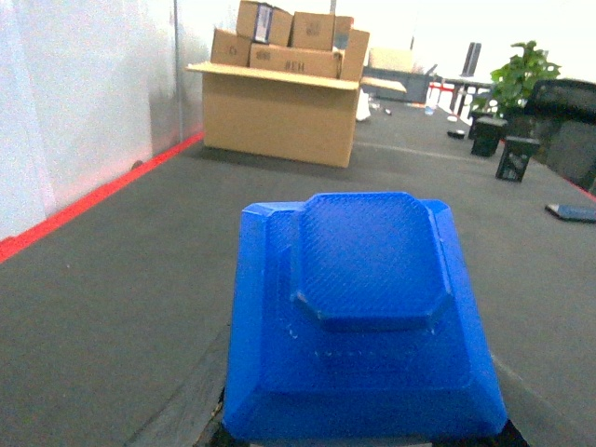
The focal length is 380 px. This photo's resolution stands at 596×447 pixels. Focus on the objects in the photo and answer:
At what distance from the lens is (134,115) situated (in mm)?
938

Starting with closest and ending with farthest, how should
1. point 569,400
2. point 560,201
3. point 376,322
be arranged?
point 376,322 < point 569,400 < point 560,201

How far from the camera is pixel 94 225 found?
67.9 cm

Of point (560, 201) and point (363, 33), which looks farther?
point (560, 201)

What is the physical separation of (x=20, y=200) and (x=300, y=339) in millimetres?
753

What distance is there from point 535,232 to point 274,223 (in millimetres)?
968

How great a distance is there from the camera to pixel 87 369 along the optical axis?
1.326 ft

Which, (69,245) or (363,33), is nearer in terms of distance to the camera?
(69,245)

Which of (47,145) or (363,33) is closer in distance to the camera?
(47,145)

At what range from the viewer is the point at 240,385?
0.063m

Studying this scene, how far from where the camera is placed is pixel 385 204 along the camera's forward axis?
0.072 meters

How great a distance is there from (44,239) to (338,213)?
0.703m

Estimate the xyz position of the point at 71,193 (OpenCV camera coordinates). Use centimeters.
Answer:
(-47.4, -8.1, 75.6)

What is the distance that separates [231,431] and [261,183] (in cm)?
91.1

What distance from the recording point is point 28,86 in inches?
24.35

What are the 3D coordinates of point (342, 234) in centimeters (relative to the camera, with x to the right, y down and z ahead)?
(0.6, 0.0, 6.8)

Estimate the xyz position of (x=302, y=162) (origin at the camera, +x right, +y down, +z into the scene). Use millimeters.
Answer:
(-13, -216, 1156)

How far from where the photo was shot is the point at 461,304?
0.068 meters

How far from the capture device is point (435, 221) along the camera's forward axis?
0.234ft

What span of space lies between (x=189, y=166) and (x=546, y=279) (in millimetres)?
863

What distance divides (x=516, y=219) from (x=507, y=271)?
30.7 centimetres

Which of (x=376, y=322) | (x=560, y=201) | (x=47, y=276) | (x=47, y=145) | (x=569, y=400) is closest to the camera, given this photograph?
(x=376, y=322)

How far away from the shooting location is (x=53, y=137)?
2.254 feet
